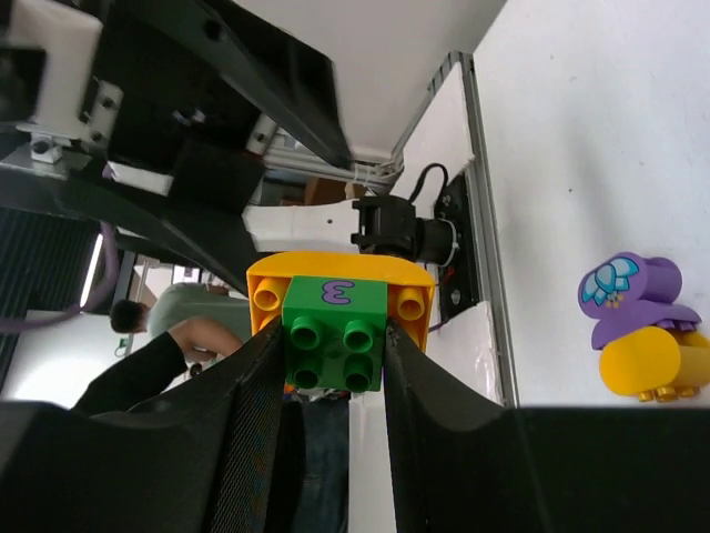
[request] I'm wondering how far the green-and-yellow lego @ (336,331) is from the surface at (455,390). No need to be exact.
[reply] around 6 centimetres
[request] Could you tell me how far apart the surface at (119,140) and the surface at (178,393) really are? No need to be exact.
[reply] around 20 centimetres
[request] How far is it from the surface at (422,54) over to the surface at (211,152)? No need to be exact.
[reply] around 59 centimetres
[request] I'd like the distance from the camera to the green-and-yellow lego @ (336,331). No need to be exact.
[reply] around 13 centimetres
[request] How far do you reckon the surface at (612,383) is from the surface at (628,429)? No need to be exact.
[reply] around 32 centimetres
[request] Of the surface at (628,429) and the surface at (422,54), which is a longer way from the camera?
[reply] the surface at (422,54)
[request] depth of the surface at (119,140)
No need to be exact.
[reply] around 23 centimetres
